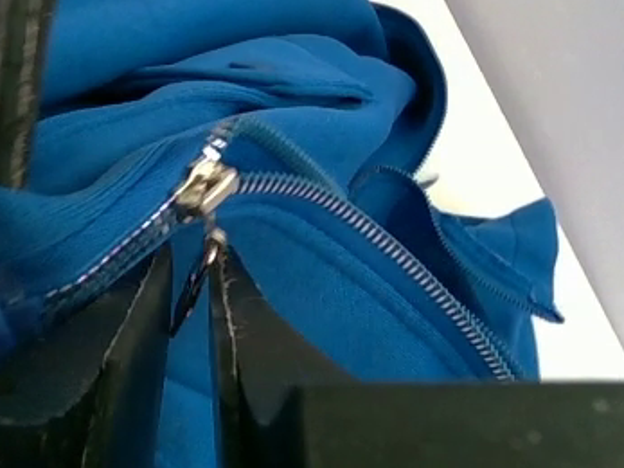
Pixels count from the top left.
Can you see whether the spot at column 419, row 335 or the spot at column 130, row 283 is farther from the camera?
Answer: the spot at column 419, row 335
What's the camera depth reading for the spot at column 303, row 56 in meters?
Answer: about 0.267 meters
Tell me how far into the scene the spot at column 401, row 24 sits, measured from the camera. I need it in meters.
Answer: about 0.422 meters
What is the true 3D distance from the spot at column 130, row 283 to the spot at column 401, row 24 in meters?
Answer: about 0.343 meters
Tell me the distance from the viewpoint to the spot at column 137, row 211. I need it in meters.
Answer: about 0.122 meters
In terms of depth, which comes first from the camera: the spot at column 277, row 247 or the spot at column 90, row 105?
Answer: the spot at column 277, row 247
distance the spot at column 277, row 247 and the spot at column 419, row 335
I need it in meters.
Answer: about 0.047 meters
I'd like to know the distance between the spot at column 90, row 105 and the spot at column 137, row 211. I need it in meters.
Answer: about 0.139 meters
